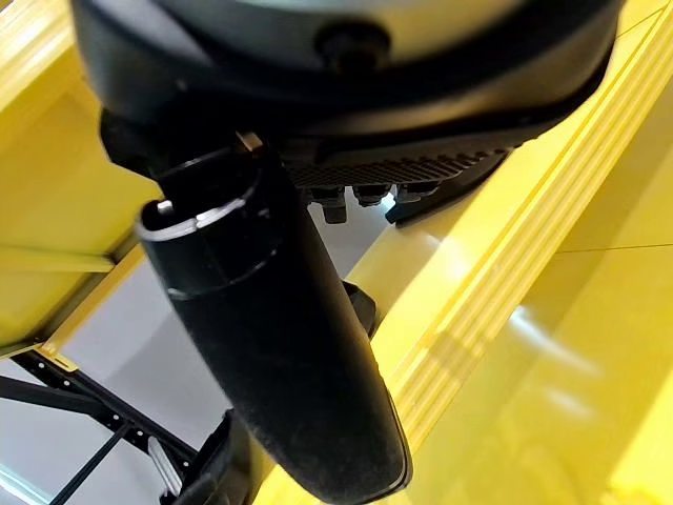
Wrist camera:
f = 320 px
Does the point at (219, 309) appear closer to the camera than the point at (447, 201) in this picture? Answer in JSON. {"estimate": true}
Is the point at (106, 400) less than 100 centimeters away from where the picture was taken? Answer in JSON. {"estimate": true}
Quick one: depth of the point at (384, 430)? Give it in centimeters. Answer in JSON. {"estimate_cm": 7.9}
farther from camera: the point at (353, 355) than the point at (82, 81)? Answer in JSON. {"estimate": false}
